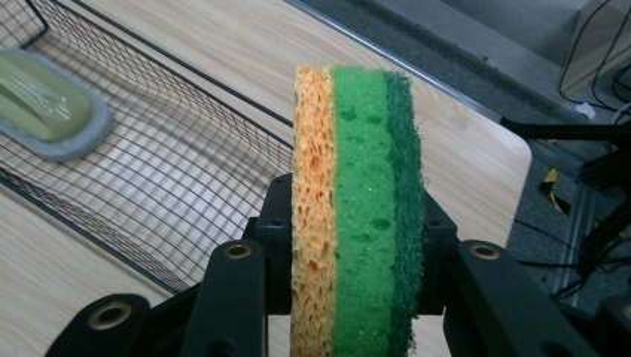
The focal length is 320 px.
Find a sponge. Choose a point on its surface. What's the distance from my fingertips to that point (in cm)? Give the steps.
Where the fingertips would meet: at (340, 197), depth ≈ 11.2 cm
Sponge: at (55, 118), depth ≈ 29.2 cm
Forward = object depth − fingertip depth = 29.2 − 11.2 = 18.0 cm
Right of the fingertips ≈ -24.4 cm
Down from the fingertips ≈ -6.1 cm
Total distance = √(forward² + right² + down²) = √(18.0² + (-24.4)² + (-6.1)²) = 30.9 cm
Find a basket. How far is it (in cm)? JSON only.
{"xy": [161, 197], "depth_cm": 31.8}
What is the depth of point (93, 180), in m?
0.313
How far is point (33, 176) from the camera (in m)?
0.306
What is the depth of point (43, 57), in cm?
35.1
